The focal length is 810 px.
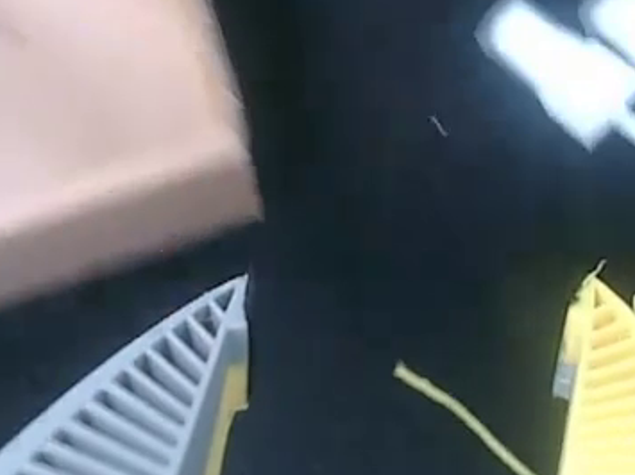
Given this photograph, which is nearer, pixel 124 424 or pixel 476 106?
pixel 124 424

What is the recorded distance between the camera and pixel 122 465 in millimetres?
92

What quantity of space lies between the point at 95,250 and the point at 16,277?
18mm

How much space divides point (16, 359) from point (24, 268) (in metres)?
0.040

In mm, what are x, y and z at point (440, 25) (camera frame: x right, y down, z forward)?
(36, -62, 235)

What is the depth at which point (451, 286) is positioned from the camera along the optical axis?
0.213 metres

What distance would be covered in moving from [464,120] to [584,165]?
0.114 ft

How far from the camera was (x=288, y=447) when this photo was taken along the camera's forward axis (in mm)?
204

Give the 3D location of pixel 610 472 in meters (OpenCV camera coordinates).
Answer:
(0.032, 0.025, 0.090)

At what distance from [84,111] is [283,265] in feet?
0.240

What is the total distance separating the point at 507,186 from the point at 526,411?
59 mm

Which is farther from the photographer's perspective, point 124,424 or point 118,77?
point 118,77

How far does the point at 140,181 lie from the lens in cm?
16.8

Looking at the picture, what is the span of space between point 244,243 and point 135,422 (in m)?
0.121

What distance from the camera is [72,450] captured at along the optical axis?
0.093 m

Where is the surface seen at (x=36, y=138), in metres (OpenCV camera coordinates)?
(-0.079, -0.028, 0.230)

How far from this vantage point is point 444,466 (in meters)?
0.201

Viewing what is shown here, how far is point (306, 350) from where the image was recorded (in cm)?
21.0

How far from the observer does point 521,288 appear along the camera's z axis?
0.695 ft

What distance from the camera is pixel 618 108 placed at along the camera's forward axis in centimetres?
22.4
